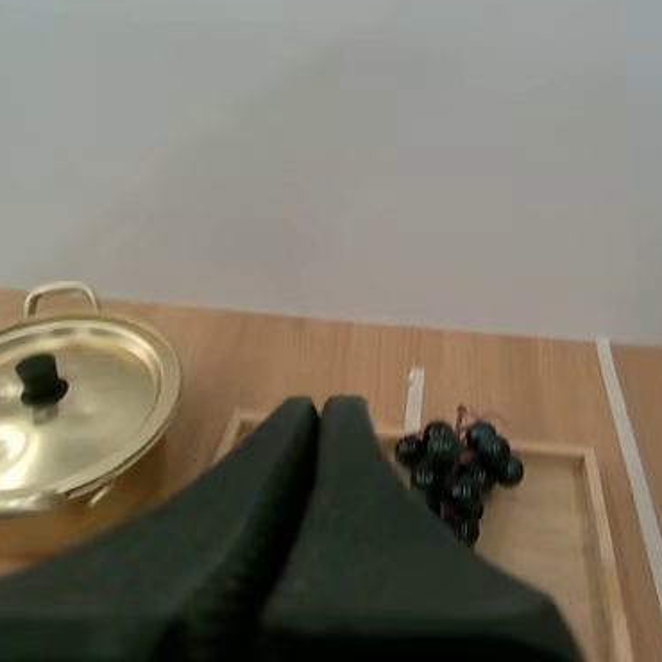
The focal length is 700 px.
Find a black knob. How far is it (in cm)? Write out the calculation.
Location: (36, 371)
Edge pixels: (37, 354), (47, 405)
Apparent size = √((47 - 37)² + (405 - 354)²) = 52 px
True size ≈ 3.2 cm
Depth = focal length · true size / apparent size = 700 · 3.2 / 52 = 43.1 cm
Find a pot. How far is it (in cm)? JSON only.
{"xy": [29, 433], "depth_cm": 41.0}
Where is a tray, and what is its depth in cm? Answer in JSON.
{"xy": [546, 532], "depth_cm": 44.4}
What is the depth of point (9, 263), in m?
0.641
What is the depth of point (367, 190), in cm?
56.9
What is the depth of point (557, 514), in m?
0.454
